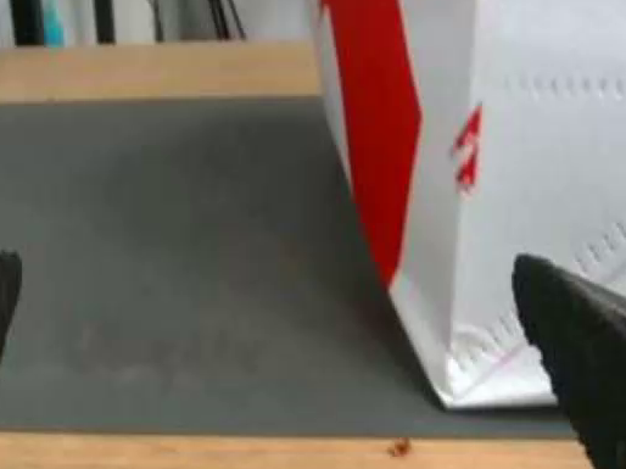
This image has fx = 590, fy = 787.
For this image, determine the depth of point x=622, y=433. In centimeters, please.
10.1 cm, roughly.
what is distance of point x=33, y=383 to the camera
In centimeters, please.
Depth: 26.1 cm.
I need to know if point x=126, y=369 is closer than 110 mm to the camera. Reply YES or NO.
NO
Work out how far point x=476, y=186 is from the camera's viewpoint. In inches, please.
Approximately 9.4 in.
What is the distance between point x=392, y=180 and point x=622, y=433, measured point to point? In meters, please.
They're about 0.166 m apart.
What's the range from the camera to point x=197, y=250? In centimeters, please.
36.0 cm or so.
